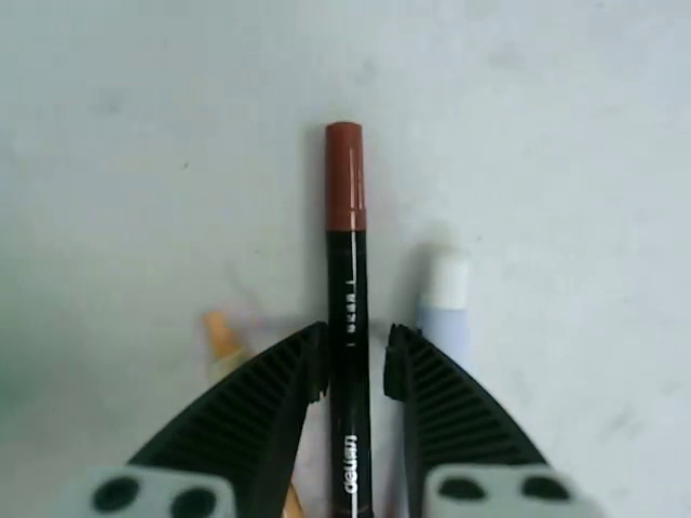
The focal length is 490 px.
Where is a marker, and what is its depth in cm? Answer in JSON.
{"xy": [346, 270], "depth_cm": 14.0}
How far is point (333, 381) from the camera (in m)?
0.13
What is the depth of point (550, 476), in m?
0.08
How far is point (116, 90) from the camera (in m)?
0.14
